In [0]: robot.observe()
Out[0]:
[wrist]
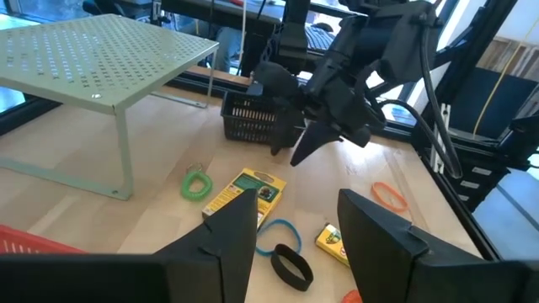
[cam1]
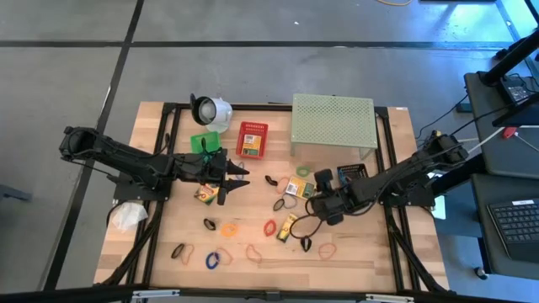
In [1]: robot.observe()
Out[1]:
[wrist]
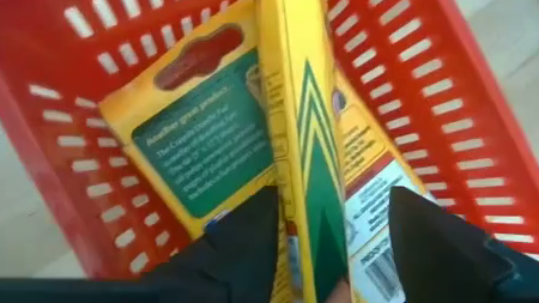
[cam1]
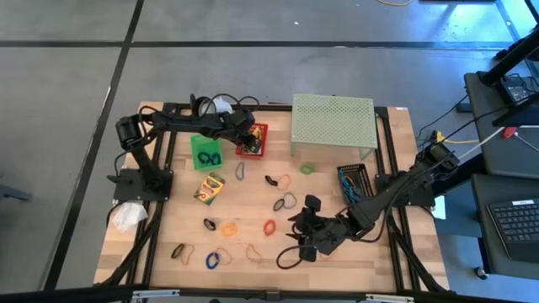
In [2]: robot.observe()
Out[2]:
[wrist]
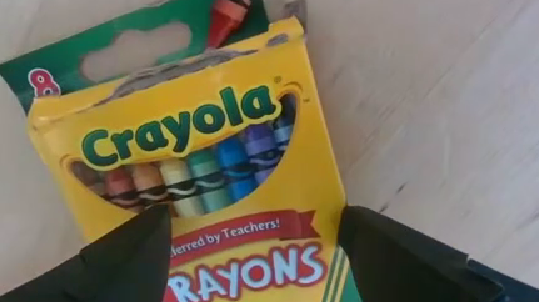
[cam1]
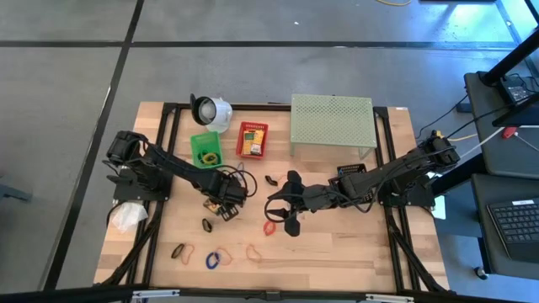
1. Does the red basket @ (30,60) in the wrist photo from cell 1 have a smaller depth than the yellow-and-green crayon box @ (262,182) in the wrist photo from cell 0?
Yes.
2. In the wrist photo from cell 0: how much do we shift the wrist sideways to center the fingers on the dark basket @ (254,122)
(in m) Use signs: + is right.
-0.043
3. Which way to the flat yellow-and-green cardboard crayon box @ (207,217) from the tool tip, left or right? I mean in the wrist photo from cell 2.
left
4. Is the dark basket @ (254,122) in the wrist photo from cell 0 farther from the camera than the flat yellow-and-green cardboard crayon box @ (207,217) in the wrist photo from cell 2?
Yes.
